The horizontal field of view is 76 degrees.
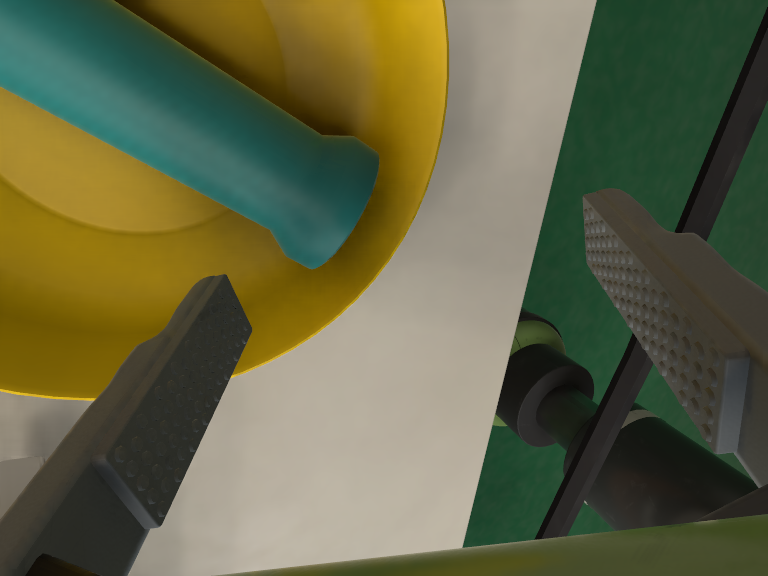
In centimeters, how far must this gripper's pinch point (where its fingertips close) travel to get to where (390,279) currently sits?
11.9

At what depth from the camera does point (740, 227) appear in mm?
1654

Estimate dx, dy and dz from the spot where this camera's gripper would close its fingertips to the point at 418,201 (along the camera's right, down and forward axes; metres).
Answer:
(0.008, -0.029, 0.051)

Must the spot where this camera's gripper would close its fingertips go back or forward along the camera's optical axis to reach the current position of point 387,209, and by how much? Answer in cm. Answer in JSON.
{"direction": "forward", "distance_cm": 5.8}

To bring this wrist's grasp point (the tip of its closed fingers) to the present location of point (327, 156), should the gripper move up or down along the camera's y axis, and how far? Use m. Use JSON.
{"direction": "up", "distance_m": 0.039}

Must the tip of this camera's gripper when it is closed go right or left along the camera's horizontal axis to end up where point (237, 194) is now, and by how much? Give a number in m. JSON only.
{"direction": "left", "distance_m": 0.054}

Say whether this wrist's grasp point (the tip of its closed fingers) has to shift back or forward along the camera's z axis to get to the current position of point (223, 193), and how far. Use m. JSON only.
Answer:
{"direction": "forward", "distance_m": 0.018}

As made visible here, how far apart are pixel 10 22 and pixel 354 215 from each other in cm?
10.7

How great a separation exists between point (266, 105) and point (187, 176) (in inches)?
1.38

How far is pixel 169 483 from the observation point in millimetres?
104

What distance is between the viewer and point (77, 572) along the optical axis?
7.3cm

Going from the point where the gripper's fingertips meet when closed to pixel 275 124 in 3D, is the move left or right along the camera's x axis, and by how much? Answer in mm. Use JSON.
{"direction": "left", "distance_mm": 41}

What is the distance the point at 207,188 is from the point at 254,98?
0.03 metres

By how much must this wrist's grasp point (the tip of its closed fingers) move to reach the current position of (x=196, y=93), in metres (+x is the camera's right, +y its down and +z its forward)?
(-0.062, -0.053, 0.003)

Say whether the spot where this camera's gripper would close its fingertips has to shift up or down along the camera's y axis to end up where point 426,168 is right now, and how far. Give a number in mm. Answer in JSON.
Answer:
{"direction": "up", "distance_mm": 42}

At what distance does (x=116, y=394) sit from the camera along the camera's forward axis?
10.5 cm

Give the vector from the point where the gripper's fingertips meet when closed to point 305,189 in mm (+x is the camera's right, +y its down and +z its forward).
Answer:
(-32, -27, 19)

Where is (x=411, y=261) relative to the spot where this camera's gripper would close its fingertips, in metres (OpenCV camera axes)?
(0.009, -0.009, 0.120)

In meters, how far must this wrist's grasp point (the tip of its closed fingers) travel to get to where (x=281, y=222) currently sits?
0.05

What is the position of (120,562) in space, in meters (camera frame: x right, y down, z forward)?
(-0.050, 0.052, 0.093)
